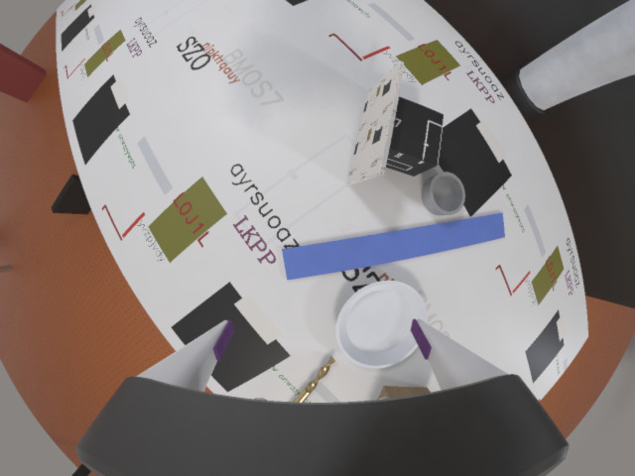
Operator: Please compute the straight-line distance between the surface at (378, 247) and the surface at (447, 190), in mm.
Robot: Around 106 millimeters.
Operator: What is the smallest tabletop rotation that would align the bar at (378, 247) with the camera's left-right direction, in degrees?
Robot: Around 9 deg.
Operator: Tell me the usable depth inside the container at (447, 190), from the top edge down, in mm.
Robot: Around 18 millimeters.
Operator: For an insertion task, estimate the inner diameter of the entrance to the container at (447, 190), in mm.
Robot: Around 39 millimeters.
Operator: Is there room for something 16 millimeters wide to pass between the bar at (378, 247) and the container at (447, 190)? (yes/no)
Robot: No.
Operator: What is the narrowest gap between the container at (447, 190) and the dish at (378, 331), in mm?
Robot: Around 83 millimeters.
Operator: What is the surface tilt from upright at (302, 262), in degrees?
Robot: Around 90 deg.
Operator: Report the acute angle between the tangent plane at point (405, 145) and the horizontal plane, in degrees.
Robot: Around 0 deg.
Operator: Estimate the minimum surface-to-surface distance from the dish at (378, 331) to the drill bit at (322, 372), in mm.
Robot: Around 15 millimeters.
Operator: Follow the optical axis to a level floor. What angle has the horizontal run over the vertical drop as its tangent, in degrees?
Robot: Around 4 deg.
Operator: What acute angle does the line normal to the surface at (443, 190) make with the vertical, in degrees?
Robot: Around 0 deg.
